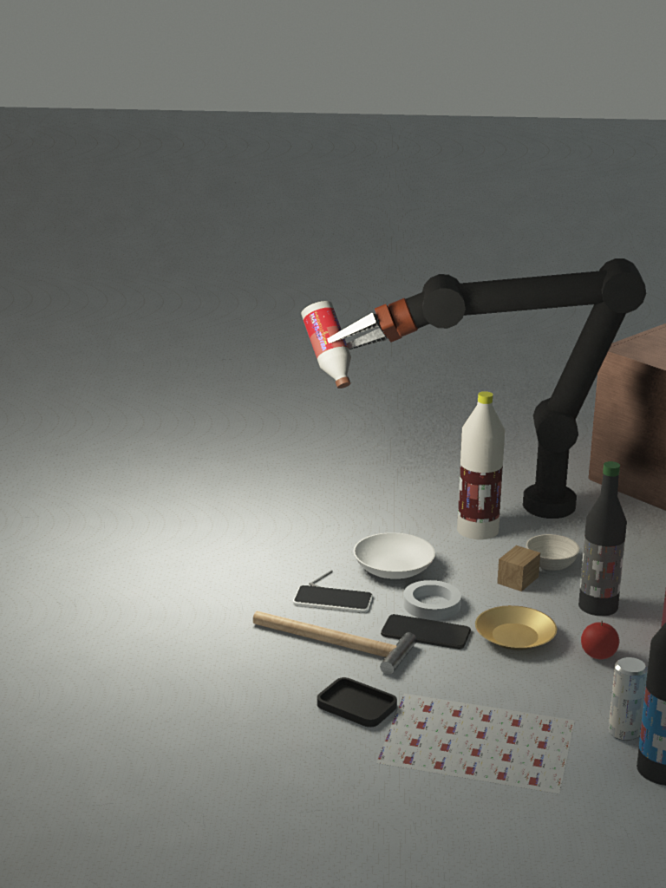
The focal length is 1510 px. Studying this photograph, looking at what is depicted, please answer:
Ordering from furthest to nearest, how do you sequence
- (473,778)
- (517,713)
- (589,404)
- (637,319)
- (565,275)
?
(637,319), (589,404), (565,275), (517,713), (473,778)

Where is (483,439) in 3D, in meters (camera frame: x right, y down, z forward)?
(0.306, -0.010, 3.076)

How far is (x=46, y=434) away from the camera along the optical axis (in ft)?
11.948

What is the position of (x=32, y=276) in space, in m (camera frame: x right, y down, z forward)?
(-0.945, -0.528, 4.760)

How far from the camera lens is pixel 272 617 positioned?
282.1 centimetres

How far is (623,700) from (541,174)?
3861mm

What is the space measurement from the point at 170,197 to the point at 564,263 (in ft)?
5.135

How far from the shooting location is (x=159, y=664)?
271.5cm

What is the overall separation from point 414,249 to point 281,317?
0.824m

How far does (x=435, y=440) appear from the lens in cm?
363.1

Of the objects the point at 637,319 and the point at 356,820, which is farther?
the point at 637,319

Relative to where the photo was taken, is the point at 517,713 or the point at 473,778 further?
the point at 517,713

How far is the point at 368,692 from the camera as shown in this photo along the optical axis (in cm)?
263.3

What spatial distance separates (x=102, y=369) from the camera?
13.227 feet

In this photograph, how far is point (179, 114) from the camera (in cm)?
699.5

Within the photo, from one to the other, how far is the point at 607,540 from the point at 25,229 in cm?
302.7

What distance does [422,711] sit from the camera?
258.9cm
